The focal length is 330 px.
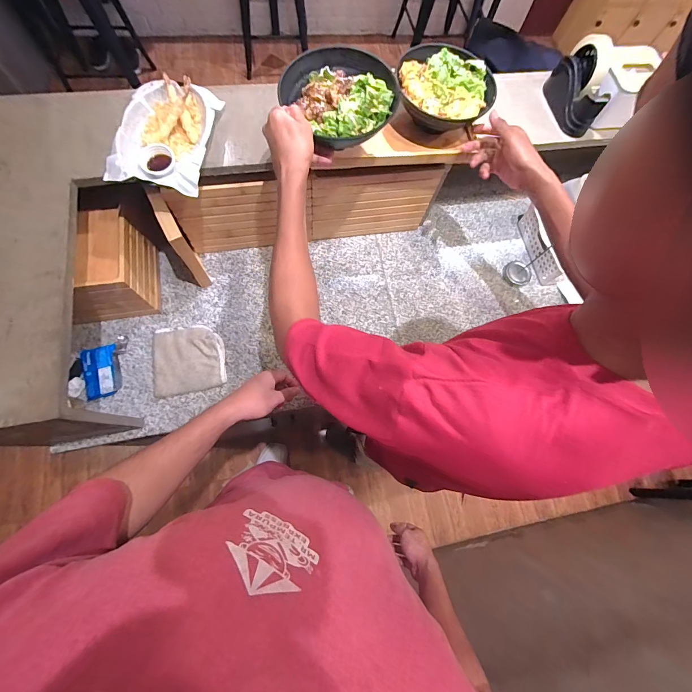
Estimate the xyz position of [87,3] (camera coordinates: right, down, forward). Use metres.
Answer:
(-1.105, -1.468, 1.414)

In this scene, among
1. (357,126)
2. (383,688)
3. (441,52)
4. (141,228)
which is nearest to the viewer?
(383,688)

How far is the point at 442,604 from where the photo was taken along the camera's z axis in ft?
1.769

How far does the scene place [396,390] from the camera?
300 millimetres

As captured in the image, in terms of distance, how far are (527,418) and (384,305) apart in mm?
578

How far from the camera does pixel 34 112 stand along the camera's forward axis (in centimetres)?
57.2

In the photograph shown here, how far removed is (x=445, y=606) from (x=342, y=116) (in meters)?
0.787

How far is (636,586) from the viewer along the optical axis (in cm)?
86.0

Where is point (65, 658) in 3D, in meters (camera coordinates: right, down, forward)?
(-0.137, 0.153, 0.161)

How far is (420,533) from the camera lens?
70.0 cm

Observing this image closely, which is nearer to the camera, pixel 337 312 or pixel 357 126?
pixel 357 126

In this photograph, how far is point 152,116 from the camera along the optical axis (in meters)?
0.571

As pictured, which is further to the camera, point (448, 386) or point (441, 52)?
point (441, 52)

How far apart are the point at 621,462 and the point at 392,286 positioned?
0.610 meters

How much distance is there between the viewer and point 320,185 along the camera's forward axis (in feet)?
2.183

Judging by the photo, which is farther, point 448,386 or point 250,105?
point 250,105

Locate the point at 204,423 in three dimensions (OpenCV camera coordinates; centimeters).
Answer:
(-21.3, 11.6, 49.7)

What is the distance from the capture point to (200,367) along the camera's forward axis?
72.1cm

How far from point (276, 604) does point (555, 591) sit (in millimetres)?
1091

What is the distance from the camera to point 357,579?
0.296 metres

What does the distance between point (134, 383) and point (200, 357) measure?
14.5 cm

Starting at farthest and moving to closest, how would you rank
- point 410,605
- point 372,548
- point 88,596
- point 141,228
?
1. point 141,228
2. point 372,548
3. point 410,605
4. point 88,596

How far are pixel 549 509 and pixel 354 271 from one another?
58.86 inches
